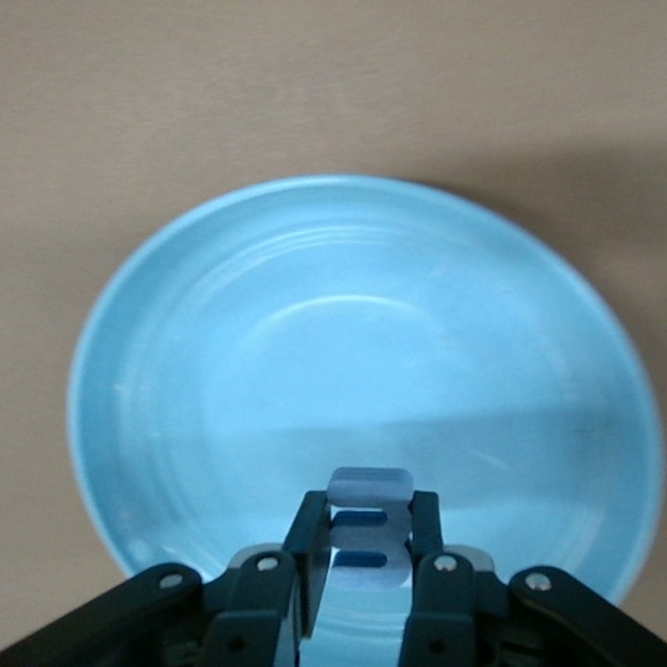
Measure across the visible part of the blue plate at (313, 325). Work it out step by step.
Physical span ~ 18.4 cm
Opposite edges: (74, 366), (652, 397)
Span in pixels = sqrt((652 - 74)**2 + (397 - 366)**2) = 579 px
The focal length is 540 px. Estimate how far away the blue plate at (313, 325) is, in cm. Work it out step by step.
Distance from the camera = focal length * physical span / span in pixels = 540 * 18.4 / 579 = 17.2 cm
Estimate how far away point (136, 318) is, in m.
0.183
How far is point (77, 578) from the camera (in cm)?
24.6
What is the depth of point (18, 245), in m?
0.198
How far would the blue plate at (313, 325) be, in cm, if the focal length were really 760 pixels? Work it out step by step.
Distance from the camera = focal length * physical span / span in pixels = 760 * 18.4 / 579 = 24.2 cm
